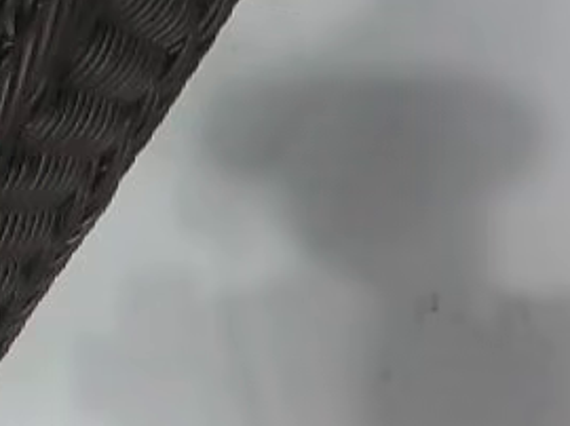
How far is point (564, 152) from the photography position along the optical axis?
0.280 m

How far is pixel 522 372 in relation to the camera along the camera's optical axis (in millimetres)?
275

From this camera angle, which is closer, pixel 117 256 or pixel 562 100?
pixel 562 100

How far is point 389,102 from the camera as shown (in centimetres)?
30.7

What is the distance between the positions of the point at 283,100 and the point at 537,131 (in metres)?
0.078

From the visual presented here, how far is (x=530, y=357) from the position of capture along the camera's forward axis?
27.4cm

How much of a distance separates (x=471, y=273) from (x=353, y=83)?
67mm

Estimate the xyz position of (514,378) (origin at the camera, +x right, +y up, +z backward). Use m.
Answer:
(0.058, -0.042, -0.275)

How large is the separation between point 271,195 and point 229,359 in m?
0.050

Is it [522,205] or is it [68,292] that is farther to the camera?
[68,292]

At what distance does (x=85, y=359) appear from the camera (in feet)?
1.117

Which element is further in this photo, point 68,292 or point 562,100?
point 68,292

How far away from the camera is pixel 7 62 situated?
0.820 feet

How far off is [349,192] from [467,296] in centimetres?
4.7

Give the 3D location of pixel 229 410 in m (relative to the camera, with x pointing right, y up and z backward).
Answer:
(-0.016, -0.058, -0.313)

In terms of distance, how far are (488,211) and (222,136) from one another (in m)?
0.089

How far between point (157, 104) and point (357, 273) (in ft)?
0.274

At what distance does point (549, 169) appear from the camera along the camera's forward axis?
0.922ft

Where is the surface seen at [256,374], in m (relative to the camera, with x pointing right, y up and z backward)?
(-0.008, -0.047, -0.311)

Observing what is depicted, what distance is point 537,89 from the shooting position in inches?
11.30

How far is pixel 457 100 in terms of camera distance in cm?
29.7
